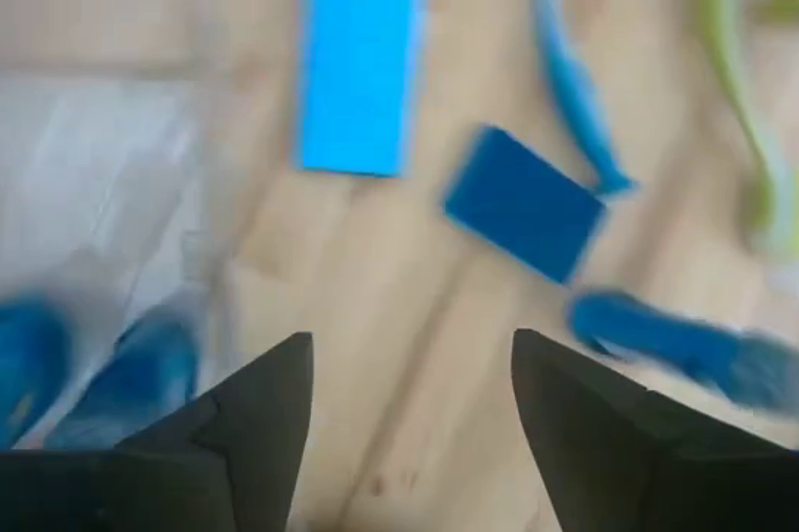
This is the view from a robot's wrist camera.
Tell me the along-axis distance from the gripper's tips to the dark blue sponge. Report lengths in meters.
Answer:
approximately 0.213 meters
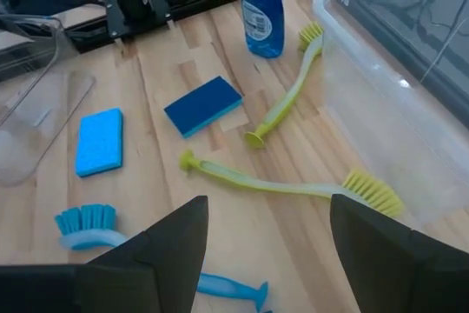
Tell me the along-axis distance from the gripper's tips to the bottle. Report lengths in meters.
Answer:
approximately 0.383 meters
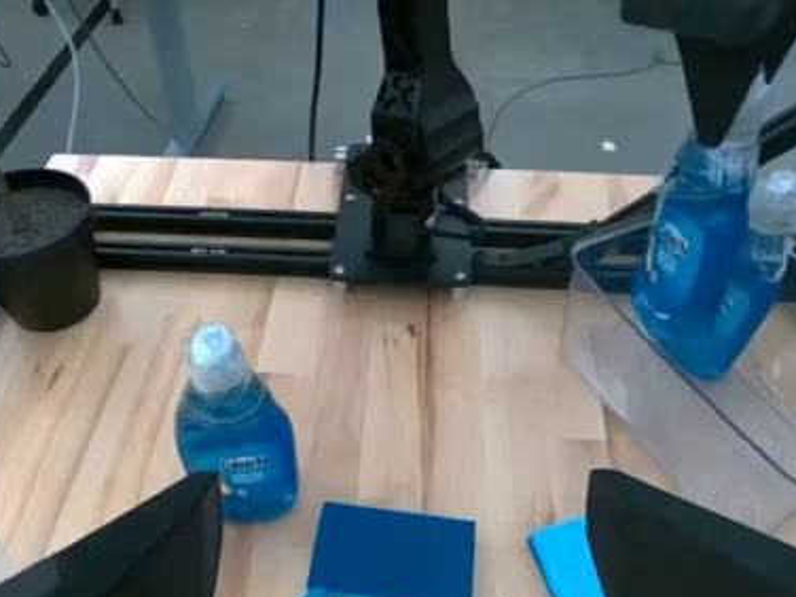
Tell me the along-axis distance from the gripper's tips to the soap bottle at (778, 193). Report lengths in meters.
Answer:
approximately 0.360 meters
